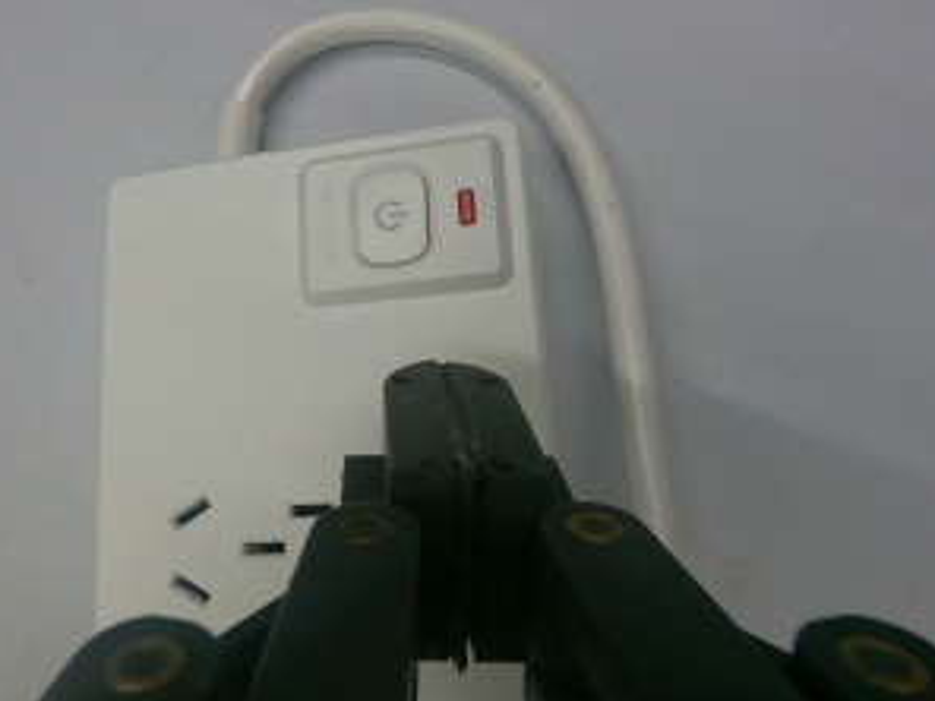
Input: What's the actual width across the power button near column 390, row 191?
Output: 1.3 cm.
